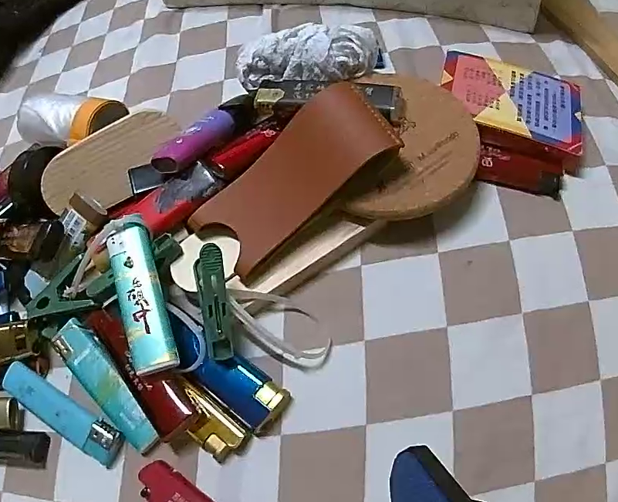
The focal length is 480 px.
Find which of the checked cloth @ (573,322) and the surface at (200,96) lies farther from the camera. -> The surface at (200,96) is further.
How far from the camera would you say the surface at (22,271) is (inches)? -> Approximately 9.8in.
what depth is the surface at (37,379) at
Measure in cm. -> I'd say 21.5cm.
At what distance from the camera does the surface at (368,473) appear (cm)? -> It's about 18.7cm away.
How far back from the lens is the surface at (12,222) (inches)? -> 10.3in, roughly.
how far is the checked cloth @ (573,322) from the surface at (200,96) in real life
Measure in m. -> About 0.259m apart.
